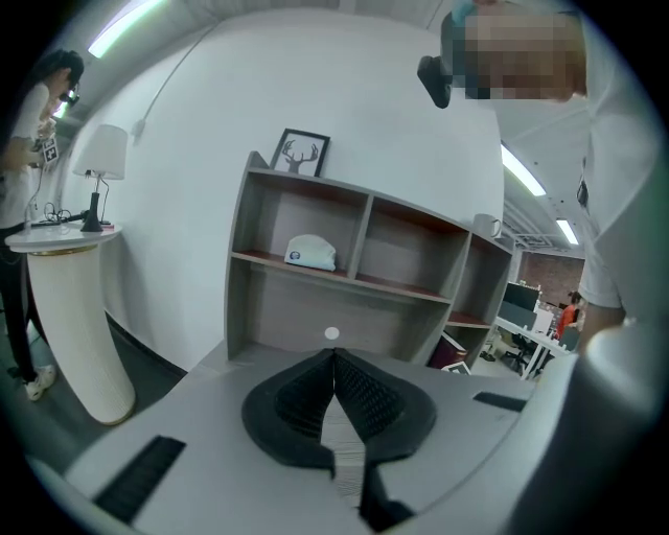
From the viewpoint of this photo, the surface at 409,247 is 49.8 cm away.
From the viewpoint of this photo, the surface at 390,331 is 53.9 cm away.
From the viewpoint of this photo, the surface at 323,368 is 9.1 cm away.
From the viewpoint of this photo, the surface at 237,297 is 42.1 cm away.
